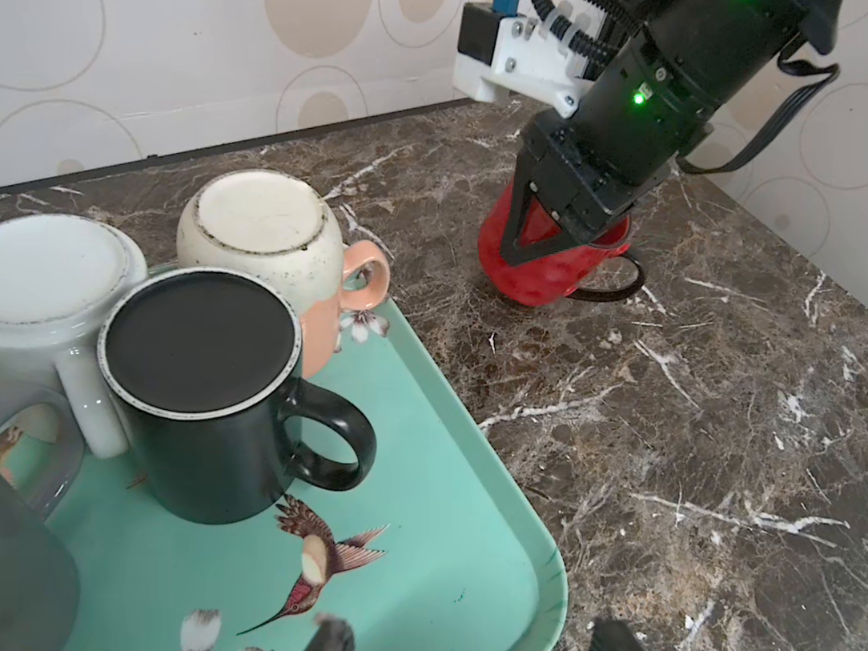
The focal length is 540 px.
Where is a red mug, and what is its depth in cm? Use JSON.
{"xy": [551, 276], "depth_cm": 38.3}
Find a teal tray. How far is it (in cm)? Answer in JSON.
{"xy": [455, 607], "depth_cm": 28.7}
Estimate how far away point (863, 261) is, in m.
0.623
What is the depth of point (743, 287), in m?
0.534
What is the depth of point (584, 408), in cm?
39.4
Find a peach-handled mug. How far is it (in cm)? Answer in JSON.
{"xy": [257, 223], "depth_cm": 28.4}
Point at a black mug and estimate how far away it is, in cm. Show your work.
Location: (203, 333)
Edge pixels: (185, 269), (276, 500)
Span in the image = sqrt((276 - 185)**2 + (500 - 269)**2) = 248 px
Real span ~ 11.7 cm
Distance from the camera = focal length * real span / span in the image = 540 * 11.7 / 248 = 25.5 cm
